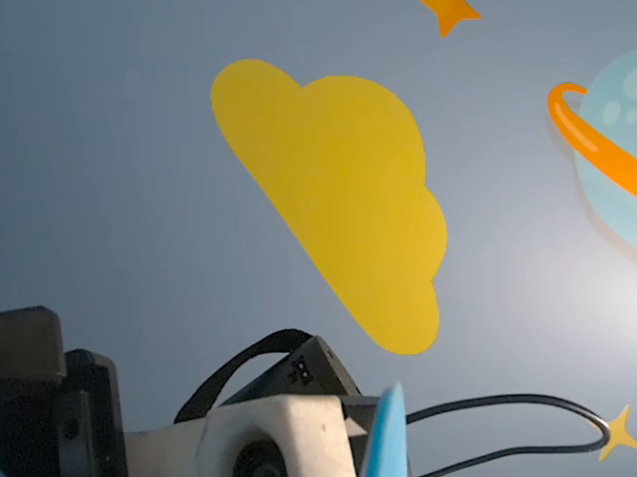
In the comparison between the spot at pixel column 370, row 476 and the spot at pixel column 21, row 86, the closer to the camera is the spot at pixel column 370, row 476.
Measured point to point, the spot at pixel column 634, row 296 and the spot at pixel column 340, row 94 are 398 mm apart.
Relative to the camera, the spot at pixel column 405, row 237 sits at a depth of 716 mm.
